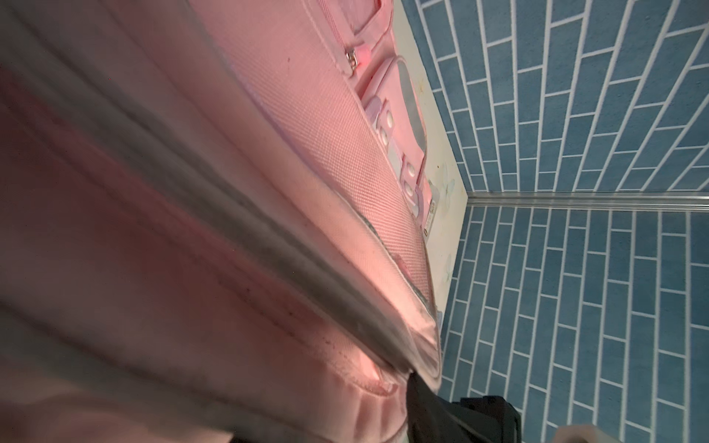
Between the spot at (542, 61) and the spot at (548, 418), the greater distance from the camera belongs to the spot at (548, 418).
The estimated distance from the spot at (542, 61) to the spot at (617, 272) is fifty-three centimetres.
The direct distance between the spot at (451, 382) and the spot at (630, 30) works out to seventy-seven centimetres.
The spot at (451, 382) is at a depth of seventy-three centimetres.
